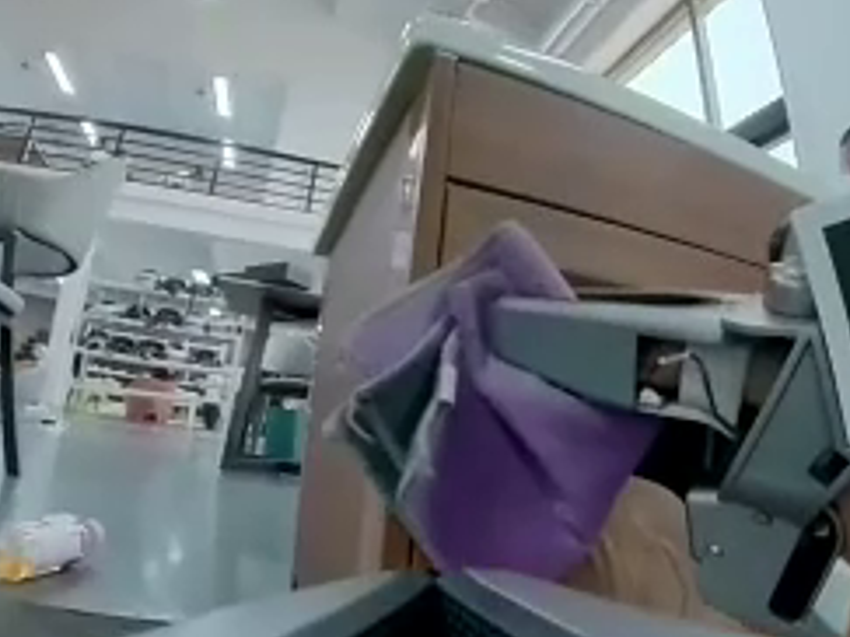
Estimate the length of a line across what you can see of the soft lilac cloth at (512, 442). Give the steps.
True span: about 13.4 cm
Endpoints: (411, 291), (586, 553)
Span in the image = sqrt((586 - 411)^2 + (553 - 291)^2) = 315 px
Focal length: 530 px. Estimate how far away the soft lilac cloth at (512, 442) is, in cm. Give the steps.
Distance = focal length * true span / span in the image = 530 * 13.4 / 315 = 22.5 cm
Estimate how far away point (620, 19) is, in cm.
518.4
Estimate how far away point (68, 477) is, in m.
1.289
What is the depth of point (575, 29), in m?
5.668
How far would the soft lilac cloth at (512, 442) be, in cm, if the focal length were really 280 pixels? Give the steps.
Distance = focal length * true span / span in the image = 280 * 13.4 / 315 = 11.9 cm
